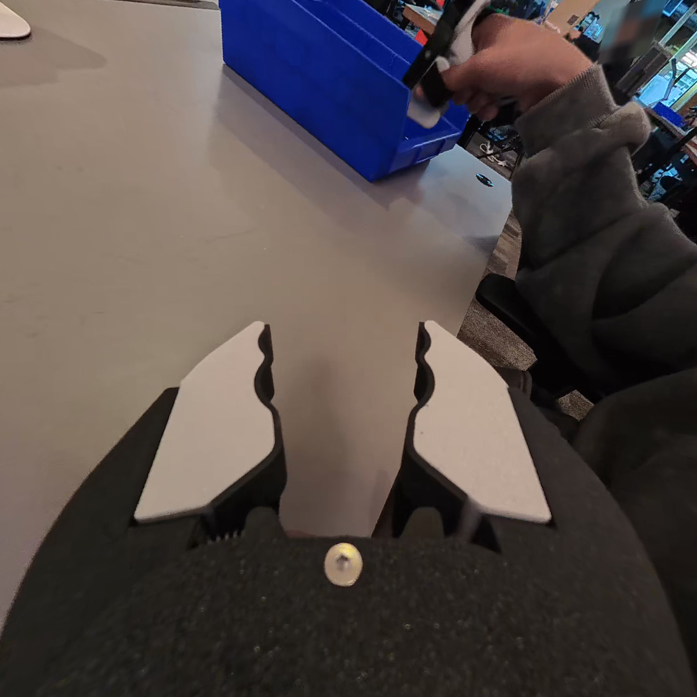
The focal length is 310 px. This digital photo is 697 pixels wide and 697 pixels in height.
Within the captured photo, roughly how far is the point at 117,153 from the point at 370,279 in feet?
0.77

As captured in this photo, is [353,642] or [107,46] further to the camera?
[107,46]

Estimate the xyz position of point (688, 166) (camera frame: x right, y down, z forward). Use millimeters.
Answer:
(2857, -1538, 2639)

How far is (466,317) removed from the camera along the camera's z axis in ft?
4.90

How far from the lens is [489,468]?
0.224 feet

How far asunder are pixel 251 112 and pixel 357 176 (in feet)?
0.47

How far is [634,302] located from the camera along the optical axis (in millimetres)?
302

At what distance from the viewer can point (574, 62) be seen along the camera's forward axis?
0.28m

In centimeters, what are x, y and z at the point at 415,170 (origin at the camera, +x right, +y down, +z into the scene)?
(9.7, -26.1, 45.7)

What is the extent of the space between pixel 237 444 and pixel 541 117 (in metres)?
0.39

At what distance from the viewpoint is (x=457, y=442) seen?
0.07 m

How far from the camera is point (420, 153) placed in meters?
0.39

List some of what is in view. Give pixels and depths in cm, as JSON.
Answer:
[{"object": "grey table", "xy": [136, 215], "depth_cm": 23.0}]

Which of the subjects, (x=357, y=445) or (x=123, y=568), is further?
(x=357, y=445)

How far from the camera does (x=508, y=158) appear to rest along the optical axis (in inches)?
122.33

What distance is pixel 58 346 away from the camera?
0.546 ft

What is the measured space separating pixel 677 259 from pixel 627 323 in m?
0.07
